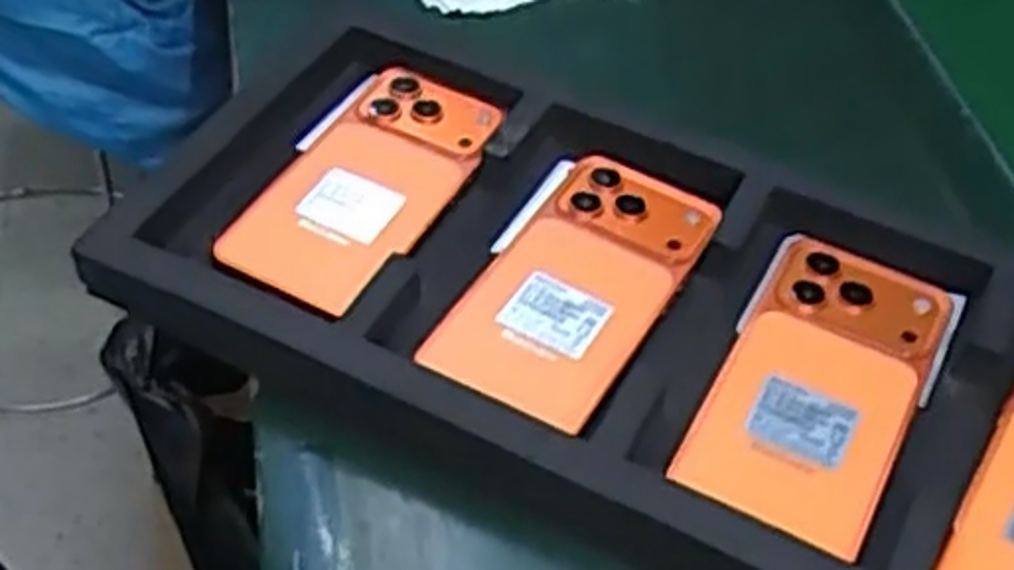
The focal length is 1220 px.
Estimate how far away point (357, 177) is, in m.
0.570
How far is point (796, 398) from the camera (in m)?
0.490
